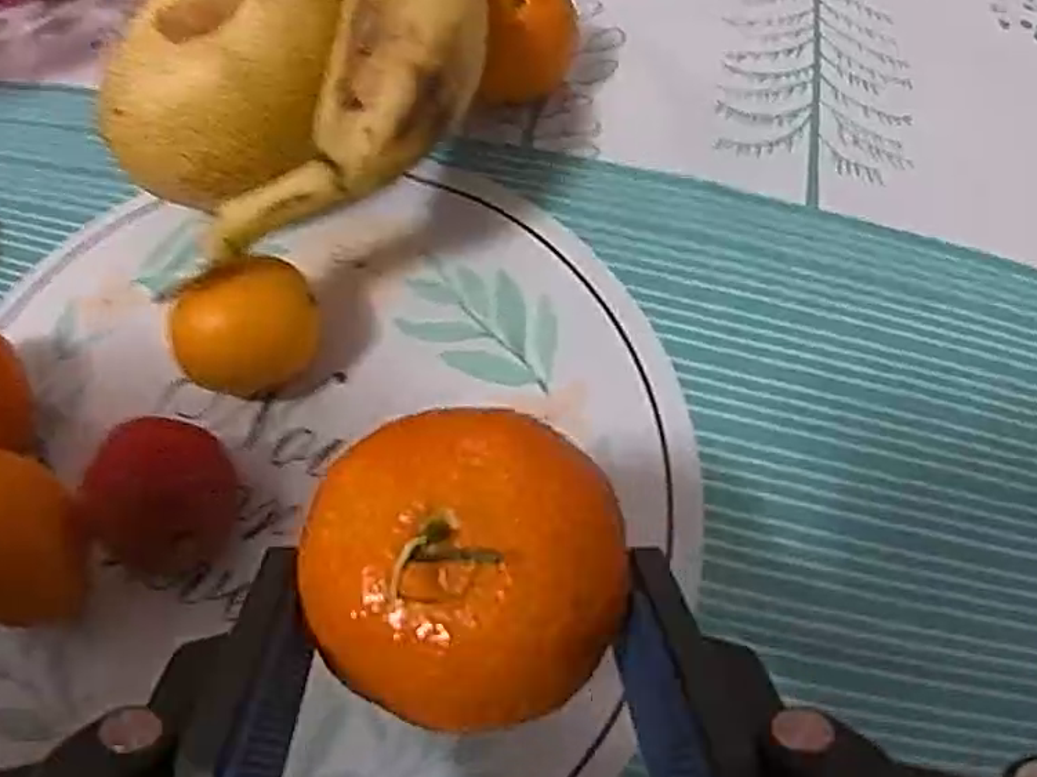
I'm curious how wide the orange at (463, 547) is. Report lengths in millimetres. About 41 mm
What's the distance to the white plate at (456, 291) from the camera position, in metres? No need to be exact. About 0.21 m
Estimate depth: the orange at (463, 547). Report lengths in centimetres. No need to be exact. About 10 cm
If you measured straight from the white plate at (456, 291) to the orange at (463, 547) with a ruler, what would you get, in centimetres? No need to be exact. About 12 cm
